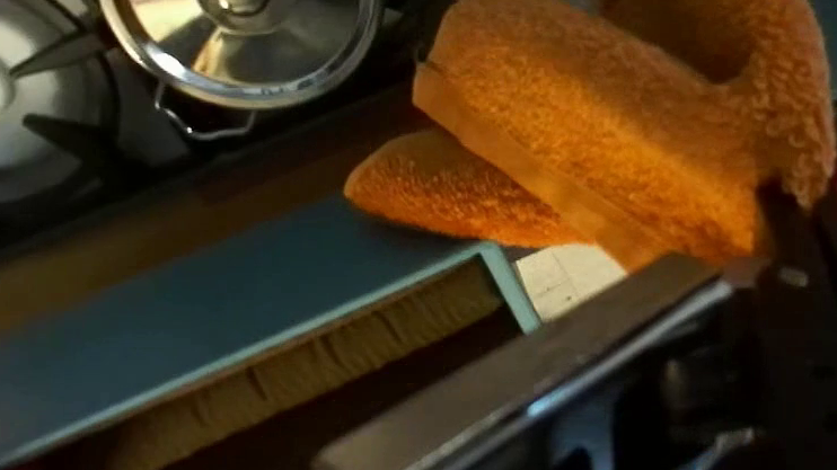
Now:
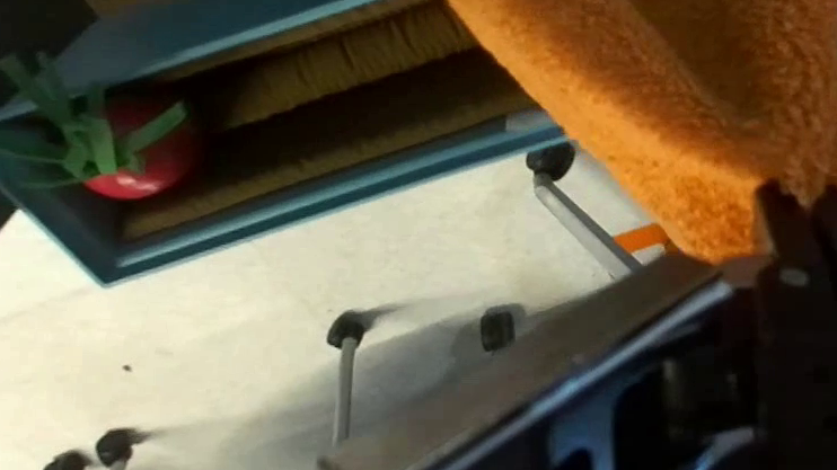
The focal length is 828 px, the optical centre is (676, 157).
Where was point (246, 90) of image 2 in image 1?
[126, 445]
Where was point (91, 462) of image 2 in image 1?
out of view
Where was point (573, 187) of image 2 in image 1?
hidden
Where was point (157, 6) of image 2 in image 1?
[18, 339]
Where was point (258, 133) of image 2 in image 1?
out of view
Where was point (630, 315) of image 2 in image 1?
on the gripper
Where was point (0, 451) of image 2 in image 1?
out of view
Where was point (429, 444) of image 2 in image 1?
on the gripper
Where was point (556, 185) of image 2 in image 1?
hidden
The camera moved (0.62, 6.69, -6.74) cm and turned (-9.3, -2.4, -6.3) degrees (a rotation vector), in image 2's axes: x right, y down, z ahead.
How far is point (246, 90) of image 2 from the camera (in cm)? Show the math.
Match in image 1: (126, 445)
Lens distortion: small
With the camera's turn undone = (126, 445) rotated by (9.3, 2.4, 6.3) degrees = (174, 241)
Parallax in y = 241 − 90 = 151 px
Pixels from centre = 241 − 157 = 84 px
Depth = (focal length × move down − pixels from centre × move ahead) / parallax = (828 × 6.69 − 84 × (-6.74)) / 151 = (5539.32 − (-566.16)) / 151 = 6105.48 / 151 = 40.4 cm
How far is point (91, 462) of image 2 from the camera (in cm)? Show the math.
Match in image 1: out of view, so can't triangulate
Depth by eye ≈ 149.0 cm
